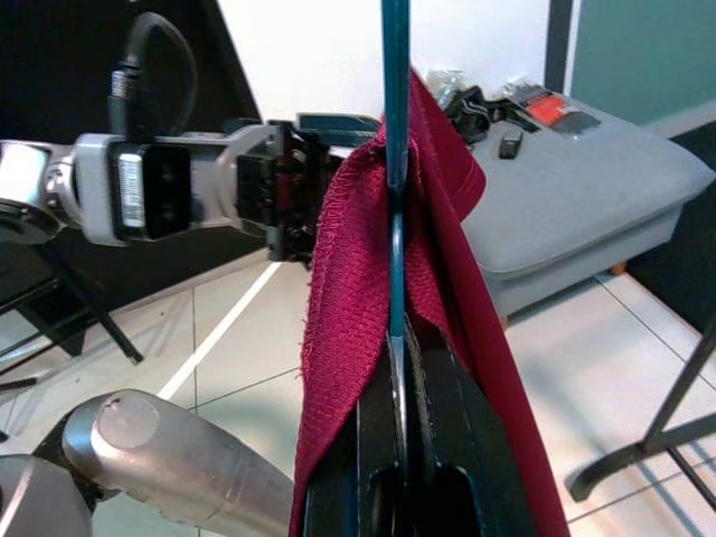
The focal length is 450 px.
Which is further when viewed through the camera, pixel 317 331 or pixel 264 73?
pixel 264 73

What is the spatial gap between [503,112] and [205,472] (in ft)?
3.49

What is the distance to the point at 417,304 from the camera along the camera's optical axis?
100 millimetres

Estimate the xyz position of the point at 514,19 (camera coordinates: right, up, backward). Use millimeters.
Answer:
(380, 596, -1098)

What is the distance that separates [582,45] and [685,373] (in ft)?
3.06

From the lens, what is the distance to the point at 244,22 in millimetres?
970

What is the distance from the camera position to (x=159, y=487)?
1.305 ft

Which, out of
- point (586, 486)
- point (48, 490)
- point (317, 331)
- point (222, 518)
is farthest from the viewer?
point (586, 486)

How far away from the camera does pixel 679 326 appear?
101.5 cm

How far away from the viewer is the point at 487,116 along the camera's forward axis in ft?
3.54

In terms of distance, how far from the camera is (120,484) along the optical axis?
1.290 feet

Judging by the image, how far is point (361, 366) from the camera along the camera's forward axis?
79 millimetres

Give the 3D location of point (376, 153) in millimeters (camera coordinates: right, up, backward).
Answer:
(4, 25, -105)

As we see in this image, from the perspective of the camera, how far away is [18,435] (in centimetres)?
121.2

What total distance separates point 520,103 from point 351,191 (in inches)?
46.12

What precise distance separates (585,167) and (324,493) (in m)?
1.03

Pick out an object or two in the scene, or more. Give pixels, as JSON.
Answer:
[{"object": "blue hanger", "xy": [394, 134]}]

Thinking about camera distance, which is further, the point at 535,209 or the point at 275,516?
the point at 535,209
